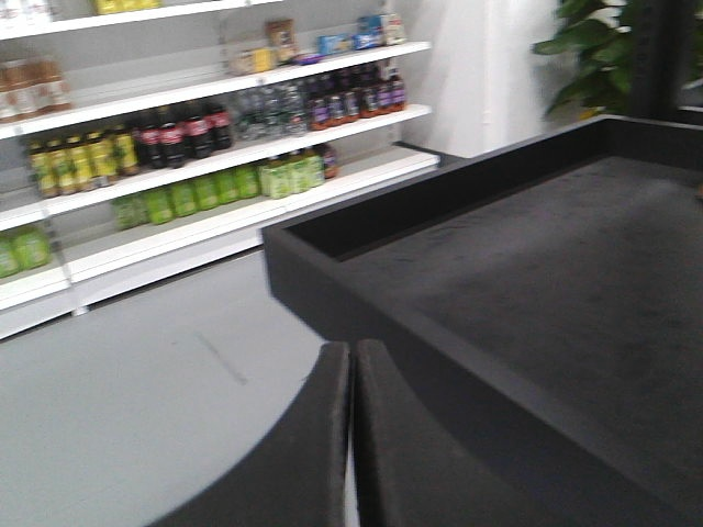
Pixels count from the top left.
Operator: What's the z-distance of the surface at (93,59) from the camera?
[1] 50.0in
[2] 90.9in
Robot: 2
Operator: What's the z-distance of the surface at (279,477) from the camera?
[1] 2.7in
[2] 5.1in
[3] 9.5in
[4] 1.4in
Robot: 1
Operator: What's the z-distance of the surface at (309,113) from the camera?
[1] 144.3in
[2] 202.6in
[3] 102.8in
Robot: 3
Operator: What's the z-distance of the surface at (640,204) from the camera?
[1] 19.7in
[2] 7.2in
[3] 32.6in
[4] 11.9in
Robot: 3
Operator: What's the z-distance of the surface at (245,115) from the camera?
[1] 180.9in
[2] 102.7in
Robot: 2
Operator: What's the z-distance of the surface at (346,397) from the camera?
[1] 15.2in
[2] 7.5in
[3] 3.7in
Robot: 3
